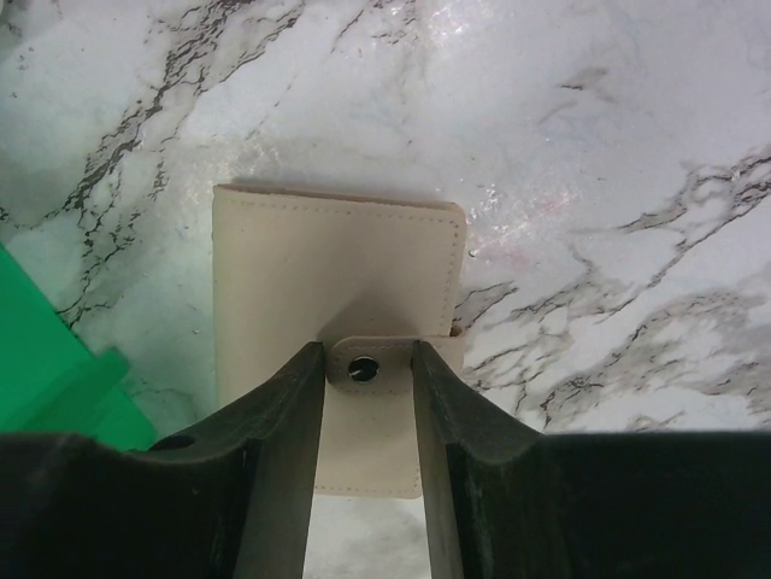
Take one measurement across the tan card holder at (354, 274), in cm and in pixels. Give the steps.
Physical span ≈ 8.1 cm
Opposite edges: (215, 339), (461, 344)
Span in pixels = √((461 - 215)² + (344 - 339)²) = 246 px
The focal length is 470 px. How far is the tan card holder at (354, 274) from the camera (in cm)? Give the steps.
Depth = focal length · physical span / span in pixels = 470 · 8.1 / 246 = 15.5 cm
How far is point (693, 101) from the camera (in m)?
0.14
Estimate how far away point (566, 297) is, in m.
0.17
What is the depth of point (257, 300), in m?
0.15
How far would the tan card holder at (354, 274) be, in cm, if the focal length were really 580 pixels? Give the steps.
Depth = focal length · physical span / span in pixels = 580 · 8.1 / 246 = 19.1 cm
